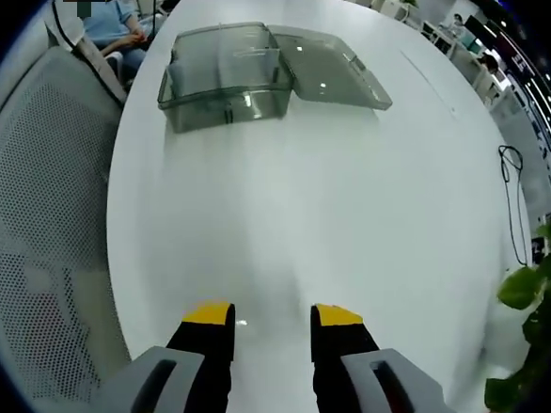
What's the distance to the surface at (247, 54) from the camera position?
20.6 cm
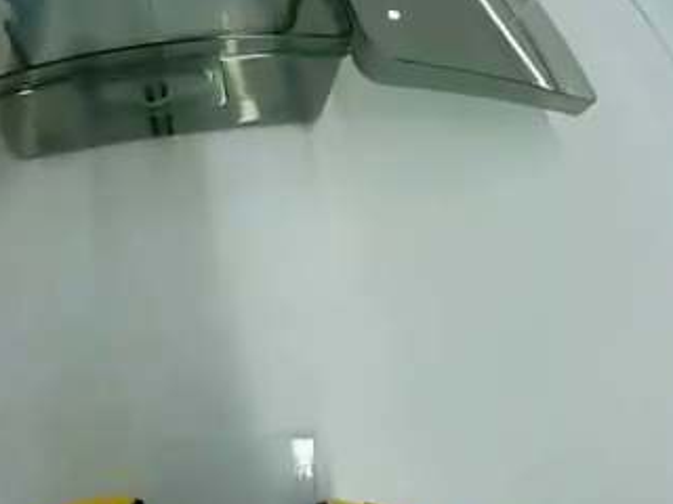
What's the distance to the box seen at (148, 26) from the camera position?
15.1 cm
